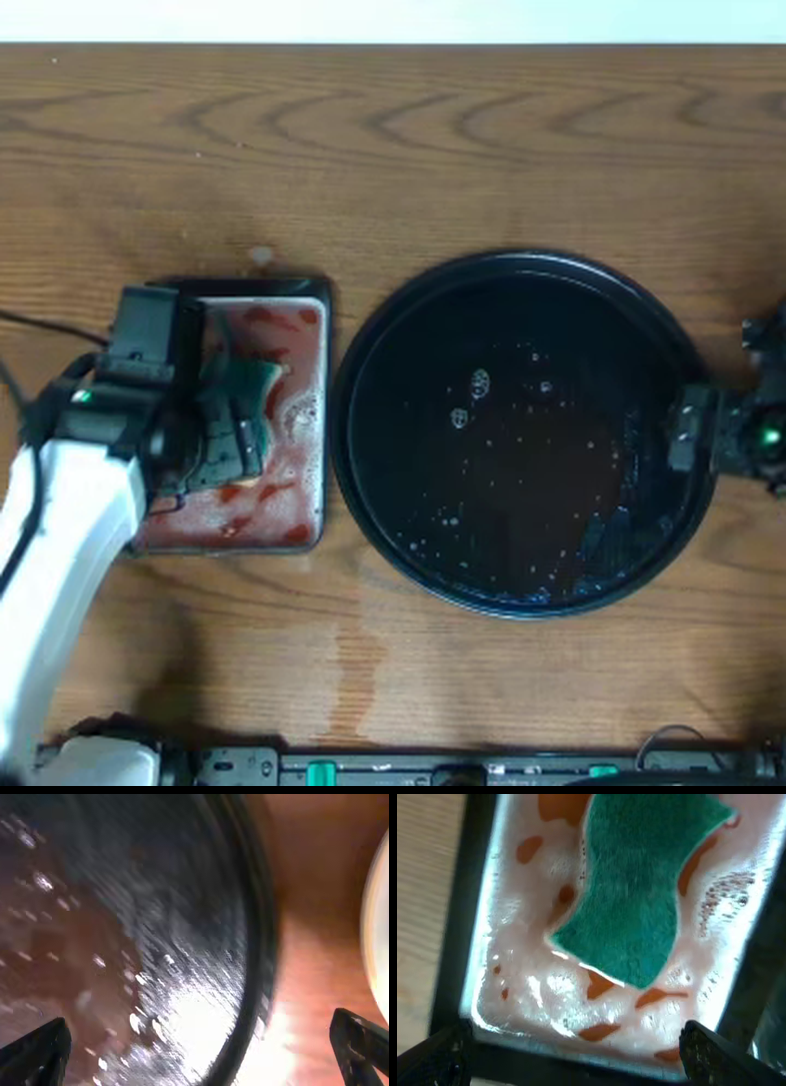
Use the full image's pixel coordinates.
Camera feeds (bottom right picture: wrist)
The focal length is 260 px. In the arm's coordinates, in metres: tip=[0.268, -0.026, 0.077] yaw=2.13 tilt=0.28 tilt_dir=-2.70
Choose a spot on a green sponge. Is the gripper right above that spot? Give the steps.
Green sponge: pixel (642, 883)
Spot straight below the gripper: (572, 970)
Error right in the image ≈ 0.037 m
Error up in the image ≈ 0.056 m
Image right, in the arm's axes = (cos(yaw), sin(yaw)) = (cos(2.13), sin(2.13)) = (-0.531, 0.848)
Image up, in the arm's axes = (-sin(yaw), cos(yaw)) = (-0.848, -0.531)
Move = error right * image right + error up * image up = 0.037 * (-0.531, 0.848) + 0.056 * (-0.848, -0.531) = (-0.067, 0.002) m
Target = tip + move = (0.268, -0.026) + (-0.067, 0.002) = (0.201, -0.024) m
Distance to move = sqrt((-0.067)^2 + 0.002^2) = 0.067 m
Lined up (within 0.02 m)? 0.067 >= 0.02, so no
